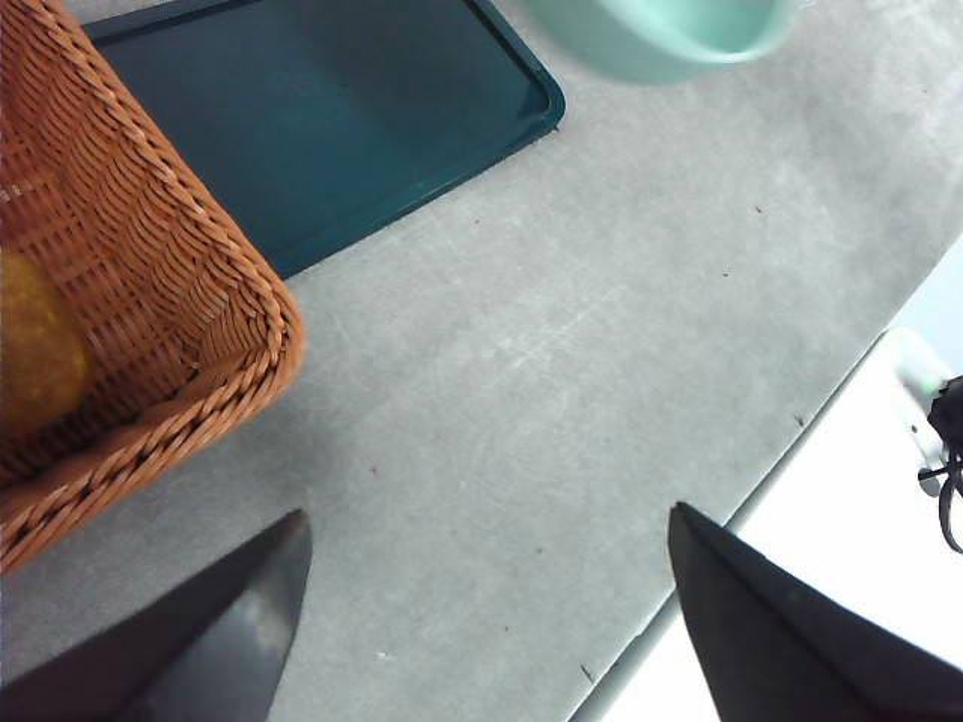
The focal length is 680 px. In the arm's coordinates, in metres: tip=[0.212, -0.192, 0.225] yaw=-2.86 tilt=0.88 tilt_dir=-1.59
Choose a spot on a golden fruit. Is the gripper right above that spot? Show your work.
Golden fruit: at (35, 358)
Where the gripper would land: (342, 634)
Gap right in the image ≈ -0.124 m
Gap up in the image ≈ 0.083 m
Image right, in the arm's axes = (cos(yaw), sin(yaw)) = (cos(-2.86), sin(-2.86)) = (-0.961, -0.278)
Image up, in the arm's axes = (-sin(yaw), cos(yaw)) = (0.278, -0.961)
Move = gap right · image right + gap up · image up = -0.124 · (-0.961, -0.278) + 0.083 · (0.278, -0.961) = (0.142, -0.045) m
Target = tip + move = (0.212, -0.192) + (0.142, -0.045) = (0.354, -0.237) m
Length of the move = √(0.142² + (-0.045)²) = 0.149 m
Lined up (within 0.02 m)? 0.149 ≥ 0.02, so no
